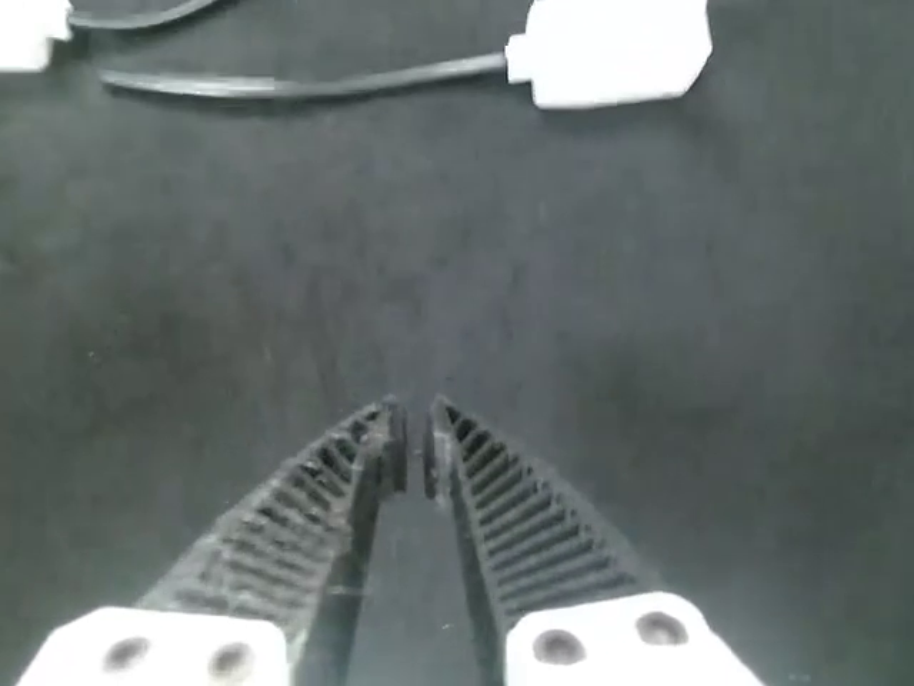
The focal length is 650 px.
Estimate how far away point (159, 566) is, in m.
0.186
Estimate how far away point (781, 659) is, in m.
0.181
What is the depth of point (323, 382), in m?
0.193
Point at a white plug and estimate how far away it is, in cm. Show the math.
Position in the image: (589, 53)
Edges: (506, 54), (709, 54)
Size in pixels = 709 - 506 = 203 px
True size ~ 5.9 cm
Distance from the camera = focal length * true size / size in pixels = 650 * 5.9 / 203 = 18.9 cm
